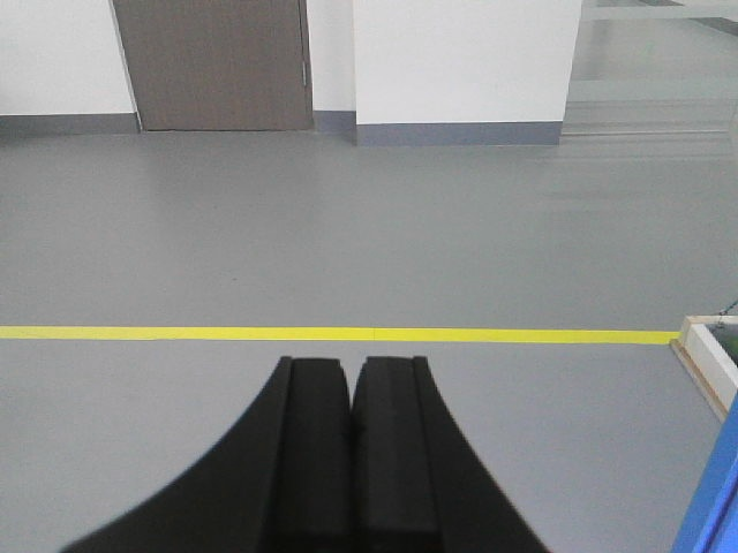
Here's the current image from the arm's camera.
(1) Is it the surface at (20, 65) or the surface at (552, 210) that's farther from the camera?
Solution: The surface at (20, 65).
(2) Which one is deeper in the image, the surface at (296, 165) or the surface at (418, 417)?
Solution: The surface at (296, 165).
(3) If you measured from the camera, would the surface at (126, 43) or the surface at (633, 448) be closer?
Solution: The surface at (633, 448).
